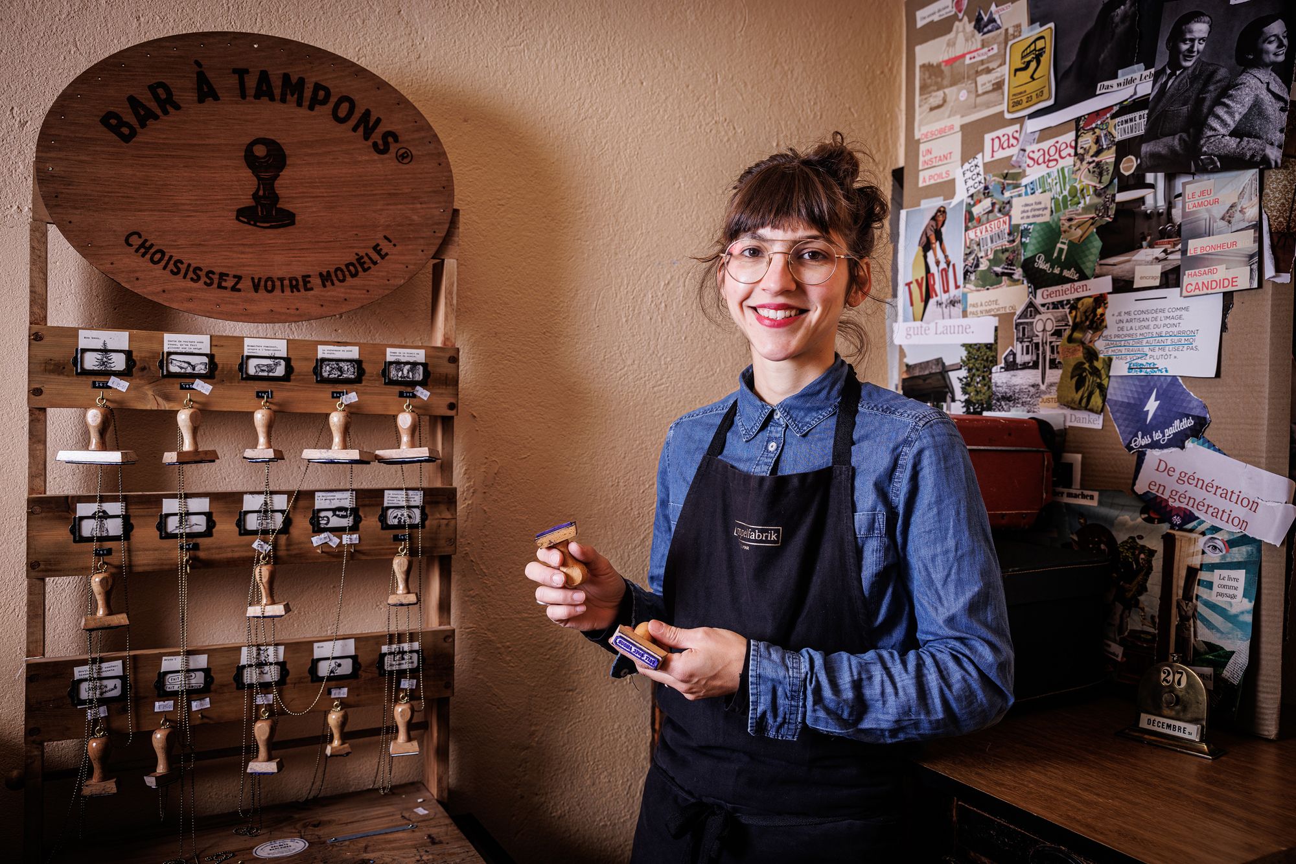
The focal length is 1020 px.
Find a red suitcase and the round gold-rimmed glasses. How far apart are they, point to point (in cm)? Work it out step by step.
Red suitcase: pixel (1008, 466), depth ~ 146.9 cm
Round gold-rimmed glasses: pixel (797, 259), depth ~ 103.1 cm
Difference across the image ~ 43.3 cm
Depth difference = 146.9 - 103.1 = 43.8 cm
Distance = sqrt(difference across the image**2 + depth difference**2) = sqrt(43.3**2 + 43.8**2) = 61.6 cm
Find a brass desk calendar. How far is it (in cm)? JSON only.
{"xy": [1173, 710], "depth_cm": 125.1}
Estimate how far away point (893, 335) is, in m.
1.862
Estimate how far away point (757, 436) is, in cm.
109.1
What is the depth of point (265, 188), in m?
1.261
